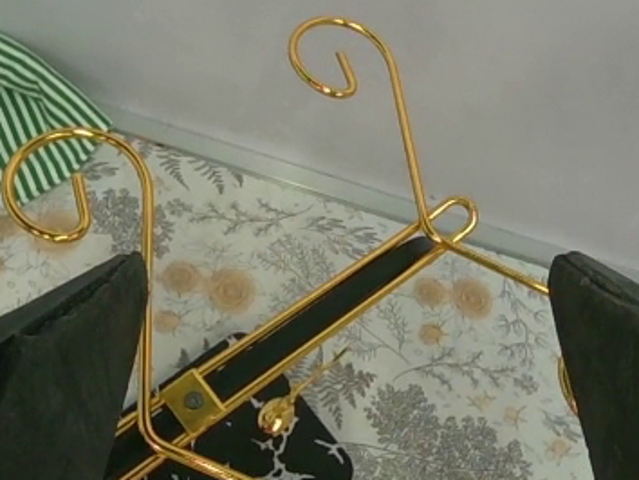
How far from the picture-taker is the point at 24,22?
1.908 feet

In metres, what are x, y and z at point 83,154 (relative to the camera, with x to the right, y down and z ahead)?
(-0.196, -0.072, 0.594)

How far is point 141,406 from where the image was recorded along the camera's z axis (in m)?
0.256

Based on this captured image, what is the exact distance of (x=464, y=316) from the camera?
0.628m

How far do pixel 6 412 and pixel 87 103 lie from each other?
0.541 m

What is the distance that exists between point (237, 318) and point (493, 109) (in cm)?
26.6

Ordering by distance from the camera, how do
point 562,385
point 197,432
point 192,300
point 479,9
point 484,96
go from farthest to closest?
point 562,385 → point 192,300 → point 484,96 → point 479,9 → point 197,432

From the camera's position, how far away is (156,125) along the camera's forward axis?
648 mm

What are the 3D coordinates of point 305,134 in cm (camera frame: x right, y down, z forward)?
(-1.2, -9.6, 63.4)

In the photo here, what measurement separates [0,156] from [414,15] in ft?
1.159

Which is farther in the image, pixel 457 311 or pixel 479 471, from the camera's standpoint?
pixel 457 311

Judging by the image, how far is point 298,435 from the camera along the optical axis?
53.0 centimetres

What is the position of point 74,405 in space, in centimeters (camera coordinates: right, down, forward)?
(-3.8, 2.6, 11.5)

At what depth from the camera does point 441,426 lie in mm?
578

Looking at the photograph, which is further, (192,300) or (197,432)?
(192,300)

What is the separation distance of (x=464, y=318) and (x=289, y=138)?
0.738 ft

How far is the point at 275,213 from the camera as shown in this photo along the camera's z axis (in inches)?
24.91

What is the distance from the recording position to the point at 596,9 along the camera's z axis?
45.0 cm

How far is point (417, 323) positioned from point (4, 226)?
0.347 metres

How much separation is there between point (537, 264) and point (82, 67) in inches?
17.98

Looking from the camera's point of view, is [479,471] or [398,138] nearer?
[479,471]

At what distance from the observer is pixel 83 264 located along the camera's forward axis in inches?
22.54

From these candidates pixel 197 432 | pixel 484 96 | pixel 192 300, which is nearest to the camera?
pixel 197 432
